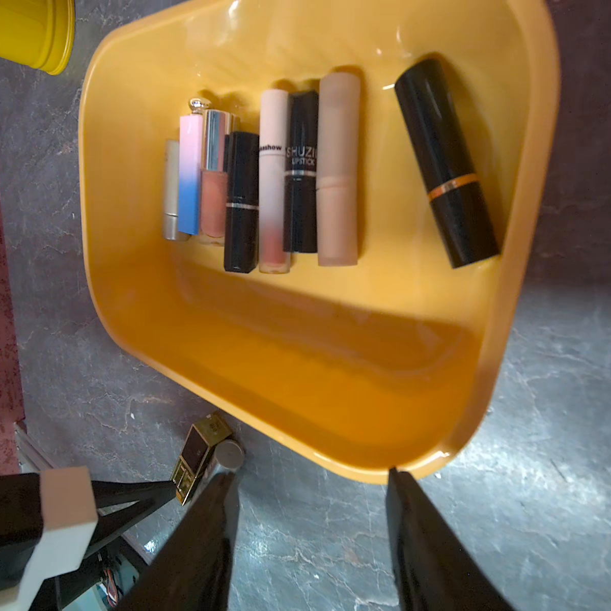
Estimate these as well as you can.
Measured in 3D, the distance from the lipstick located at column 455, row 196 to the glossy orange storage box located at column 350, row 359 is 0.097 meters.
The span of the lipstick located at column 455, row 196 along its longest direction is 0.078 meters.
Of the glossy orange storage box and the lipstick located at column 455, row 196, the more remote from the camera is the glossy orange storage box.
